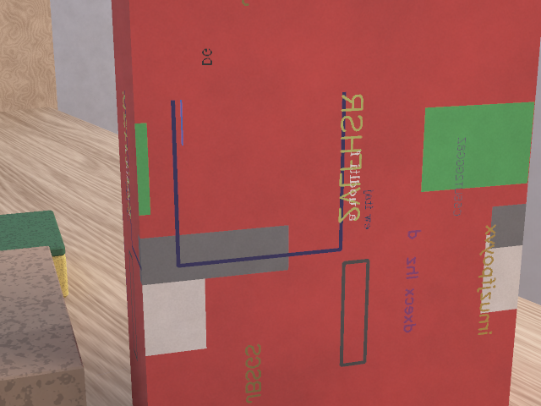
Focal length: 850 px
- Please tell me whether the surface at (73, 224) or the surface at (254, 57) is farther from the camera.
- The surface at (73, 224).
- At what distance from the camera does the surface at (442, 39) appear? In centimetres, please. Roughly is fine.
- About 35 cm.
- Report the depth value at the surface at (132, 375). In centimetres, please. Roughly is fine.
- About 41 cm.
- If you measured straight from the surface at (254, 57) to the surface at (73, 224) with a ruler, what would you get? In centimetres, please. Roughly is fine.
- About 41 cm.
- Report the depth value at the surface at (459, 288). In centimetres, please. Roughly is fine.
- About 38 cm.
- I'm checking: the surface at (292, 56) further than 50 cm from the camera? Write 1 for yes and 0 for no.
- 0
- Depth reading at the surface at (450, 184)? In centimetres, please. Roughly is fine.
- About 37 cm.
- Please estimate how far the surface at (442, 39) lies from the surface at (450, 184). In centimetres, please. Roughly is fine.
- About 6 cm.
